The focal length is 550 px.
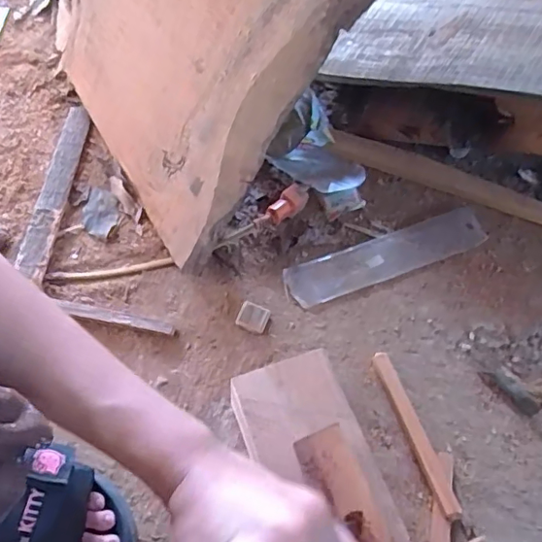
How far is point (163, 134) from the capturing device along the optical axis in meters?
0.61

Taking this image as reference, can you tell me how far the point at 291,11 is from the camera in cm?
41.9

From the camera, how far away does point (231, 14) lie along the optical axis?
0.48m

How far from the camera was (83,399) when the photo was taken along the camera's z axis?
298 mm

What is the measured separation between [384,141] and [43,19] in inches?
22.69

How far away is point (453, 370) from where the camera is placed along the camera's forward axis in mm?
605

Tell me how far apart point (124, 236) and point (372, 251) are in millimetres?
305

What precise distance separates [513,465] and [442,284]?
0.695 feet

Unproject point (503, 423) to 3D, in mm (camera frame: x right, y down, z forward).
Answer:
(248, 163, 582)

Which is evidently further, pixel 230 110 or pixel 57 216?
pixel 57 216

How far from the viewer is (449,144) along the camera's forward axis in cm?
70.4

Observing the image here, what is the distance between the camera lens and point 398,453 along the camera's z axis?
0.56m

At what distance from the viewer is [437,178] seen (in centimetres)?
72.3

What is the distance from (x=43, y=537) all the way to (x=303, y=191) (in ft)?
1.49

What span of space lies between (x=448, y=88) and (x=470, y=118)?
0.04 metres

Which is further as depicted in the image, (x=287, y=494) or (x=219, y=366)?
(x=219, y=366)

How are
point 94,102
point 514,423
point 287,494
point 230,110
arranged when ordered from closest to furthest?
1. point 287,494
2. point 230,110
3. point 514,423
4. point 94,102

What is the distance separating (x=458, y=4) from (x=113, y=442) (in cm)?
71.8

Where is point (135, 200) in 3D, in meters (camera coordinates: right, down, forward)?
(-0.169, -0.088, 0.680)

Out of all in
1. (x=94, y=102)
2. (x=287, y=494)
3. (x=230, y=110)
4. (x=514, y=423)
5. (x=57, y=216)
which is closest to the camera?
(x=287, y=494)

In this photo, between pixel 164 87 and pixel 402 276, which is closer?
pixel 164 87

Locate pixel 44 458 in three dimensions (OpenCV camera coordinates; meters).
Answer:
(-0.182, 0.151, 0.438)

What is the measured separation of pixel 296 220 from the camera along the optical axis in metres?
0.69
